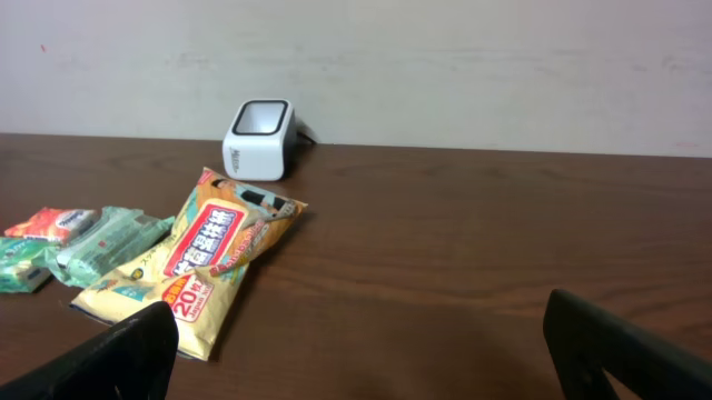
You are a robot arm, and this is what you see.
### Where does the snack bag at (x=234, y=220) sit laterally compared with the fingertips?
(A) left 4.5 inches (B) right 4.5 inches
(A)

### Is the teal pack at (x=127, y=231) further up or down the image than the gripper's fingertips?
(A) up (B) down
(A)

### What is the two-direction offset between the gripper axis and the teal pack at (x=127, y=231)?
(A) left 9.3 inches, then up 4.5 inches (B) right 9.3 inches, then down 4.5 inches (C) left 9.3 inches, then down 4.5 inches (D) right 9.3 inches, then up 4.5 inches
(C)

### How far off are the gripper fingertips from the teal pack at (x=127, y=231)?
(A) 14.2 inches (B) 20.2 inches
(A)

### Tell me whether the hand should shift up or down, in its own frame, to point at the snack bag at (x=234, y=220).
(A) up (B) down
(B)

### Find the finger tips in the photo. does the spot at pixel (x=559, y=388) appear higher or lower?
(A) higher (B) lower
(B)

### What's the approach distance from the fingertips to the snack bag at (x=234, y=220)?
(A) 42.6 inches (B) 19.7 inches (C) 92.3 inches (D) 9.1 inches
(D)

